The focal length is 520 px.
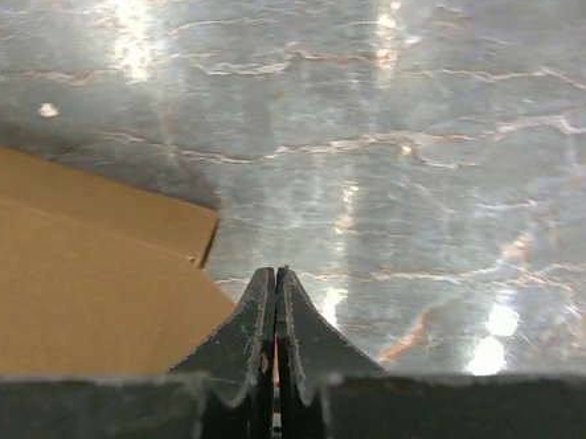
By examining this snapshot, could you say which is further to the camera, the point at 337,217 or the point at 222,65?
the point at 337,217

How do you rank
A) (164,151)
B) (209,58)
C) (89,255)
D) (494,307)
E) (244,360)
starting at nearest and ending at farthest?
(244,360), (89,255), (209,58), (164,151), (494,307)

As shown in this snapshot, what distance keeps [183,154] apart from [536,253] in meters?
0.170

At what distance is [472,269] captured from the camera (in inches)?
9.88

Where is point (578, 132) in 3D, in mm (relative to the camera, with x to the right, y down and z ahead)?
(118, -36, 214)

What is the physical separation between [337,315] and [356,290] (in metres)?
0.019

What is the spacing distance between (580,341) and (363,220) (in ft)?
0.443

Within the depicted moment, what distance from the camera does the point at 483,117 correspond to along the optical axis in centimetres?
21.3

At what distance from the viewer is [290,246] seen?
0.825 ft

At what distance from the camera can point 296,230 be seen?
0.810ft

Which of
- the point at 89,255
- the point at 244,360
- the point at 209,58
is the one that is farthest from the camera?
the point at 209,58

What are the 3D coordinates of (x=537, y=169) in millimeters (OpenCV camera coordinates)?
(105, -21, 223)

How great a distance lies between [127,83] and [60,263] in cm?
8.3

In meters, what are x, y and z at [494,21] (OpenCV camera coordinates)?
(0.076, -0.074, 0.195)

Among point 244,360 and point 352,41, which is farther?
point 352,41

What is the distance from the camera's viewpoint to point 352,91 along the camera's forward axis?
0.212m

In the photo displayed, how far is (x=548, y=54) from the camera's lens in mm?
200

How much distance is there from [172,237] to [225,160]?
0.145 ft

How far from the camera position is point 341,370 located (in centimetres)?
8.0

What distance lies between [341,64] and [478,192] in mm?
84

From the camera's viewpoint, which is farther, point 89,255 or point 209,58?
point 209,58

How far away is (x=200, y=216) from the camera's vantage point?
234 millimetres

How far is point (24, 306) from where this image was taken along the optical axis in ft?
0.520
